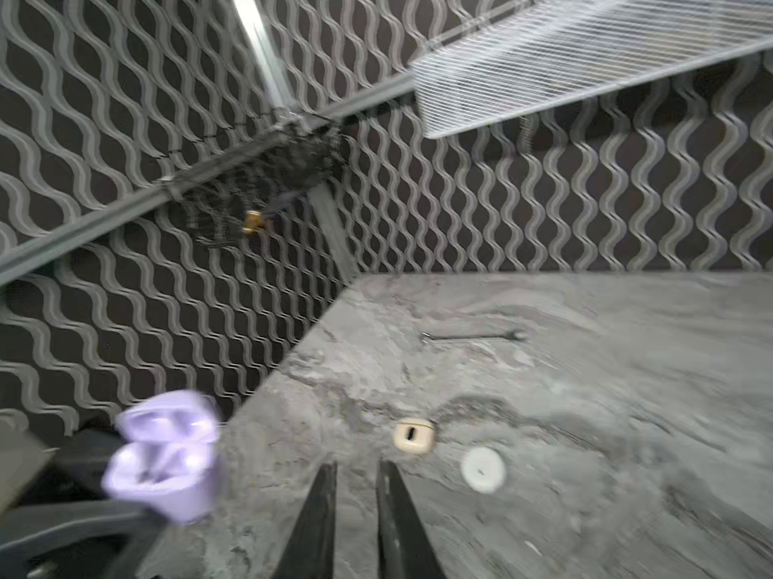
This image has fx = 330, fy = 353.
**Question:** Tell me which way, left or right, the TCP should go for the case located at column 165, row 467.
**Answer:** My answer: left.

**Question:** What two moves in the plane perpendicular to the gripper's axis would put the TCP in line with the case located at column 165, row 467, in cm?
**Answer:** Move the gripper 8.1 centimetres left and 4.2 centimetres down.

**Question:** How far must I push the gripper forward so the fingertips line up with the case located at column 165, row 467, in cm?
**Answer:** 3.7 centimetres more.

